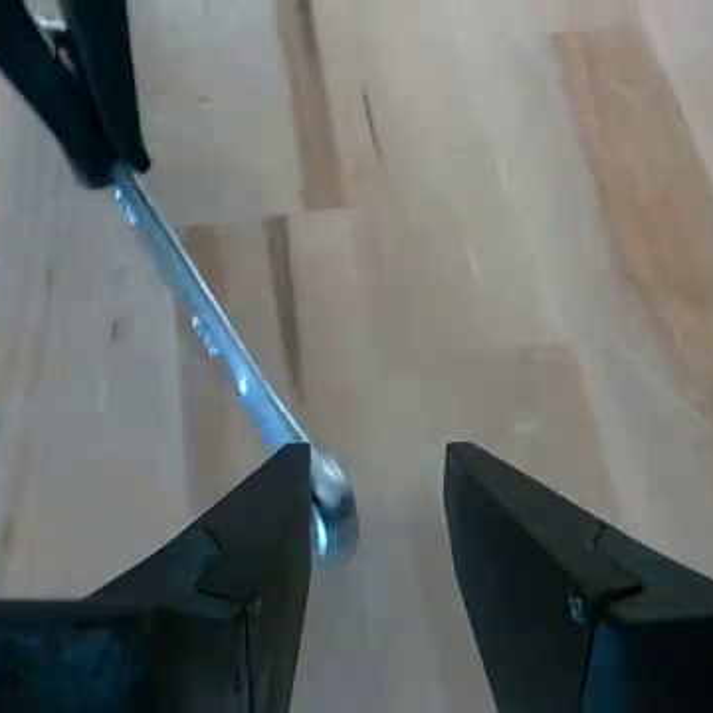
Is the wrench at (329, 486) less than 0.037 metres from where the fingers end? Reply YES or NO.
YES

